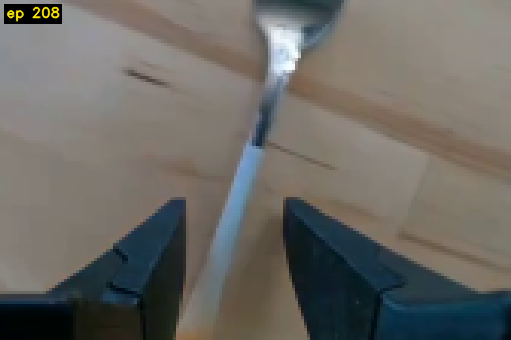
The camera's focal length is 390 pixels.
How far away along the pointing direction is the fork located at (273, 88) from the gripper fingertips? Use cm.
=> 1.6 cm.
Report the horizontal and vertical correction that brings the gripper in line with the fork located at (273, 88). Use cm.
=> Right 1.0 cm / up 3.2 cm.
